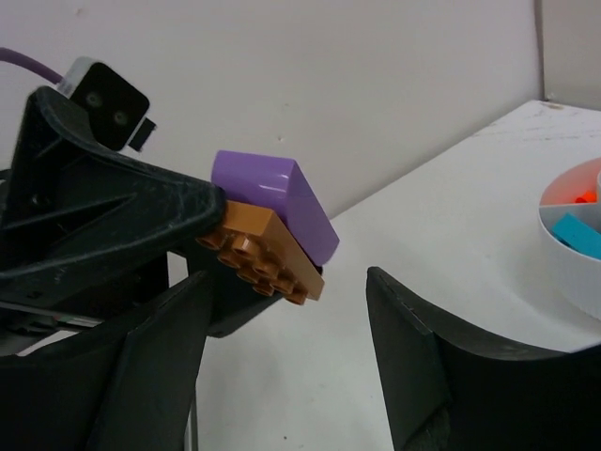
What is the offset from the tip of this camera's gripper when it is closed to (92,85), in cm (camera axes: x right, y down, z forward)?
(-11.5, -10.1, 6.1)

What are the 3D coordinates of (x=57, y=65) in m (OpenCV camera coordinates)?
(-0.302, -0.201, 0.453)

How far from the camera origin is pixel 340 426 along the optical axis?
359mm

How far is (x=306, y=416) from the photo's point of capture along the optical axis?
0.384 metres

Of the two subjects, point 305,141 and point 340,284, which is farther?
point 305,141

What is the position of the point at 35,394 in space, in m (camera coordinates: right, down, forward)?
(-0.037, 0.023, 0.051)

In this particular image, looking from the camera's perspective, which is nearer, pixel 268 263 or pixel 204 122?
pixel 268 263

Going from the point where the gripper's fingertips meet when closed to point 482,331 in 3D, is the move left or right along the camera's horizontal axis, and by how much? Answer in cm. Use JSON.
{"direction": "right", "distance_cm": 4.6}

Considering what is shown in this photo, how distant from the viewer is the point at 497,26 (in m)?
0.587

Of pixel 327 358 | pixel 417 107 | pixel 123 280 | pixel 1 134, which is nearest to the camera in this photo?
pixel 123 280

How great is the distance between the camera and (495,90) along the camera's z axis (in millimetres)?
639

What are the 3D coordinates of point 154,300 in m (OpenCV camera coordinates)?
(-0.043, 0.021, 0.108)

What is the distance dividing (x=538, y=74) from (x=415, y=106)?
24.3cm

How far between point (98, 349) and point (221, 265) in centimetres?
12.1

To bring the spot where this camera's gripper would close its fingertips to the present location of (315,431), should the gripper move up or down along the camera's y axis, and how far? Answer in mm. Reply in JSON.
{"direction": "down", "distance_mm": 183}

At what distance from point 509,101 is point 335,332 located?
1.722ft

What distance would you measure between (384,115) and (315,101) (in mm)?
120

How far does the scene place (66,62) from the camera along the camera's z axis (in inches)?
17.82

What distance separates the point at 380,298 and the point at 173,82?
0.480 m

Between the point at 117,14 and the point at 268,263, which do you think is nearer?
the point at 268,263

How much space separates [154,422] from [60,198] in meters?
0.102

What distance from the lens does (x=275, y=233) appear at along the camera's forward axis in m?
0.120

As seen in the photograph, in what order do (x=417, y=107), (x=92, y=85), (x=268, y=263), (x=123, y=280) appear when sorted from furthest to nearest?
(x=417, y=107), (x=92, y=85), (x=123, y=280), (x=268, y=263)

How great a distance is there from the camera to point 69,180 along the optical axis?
14.9 centimetres

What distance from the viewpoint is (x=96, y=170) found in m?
0.144

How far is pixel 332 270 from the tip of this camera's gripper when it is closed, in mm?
399

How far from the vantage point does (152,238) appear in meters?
0.116
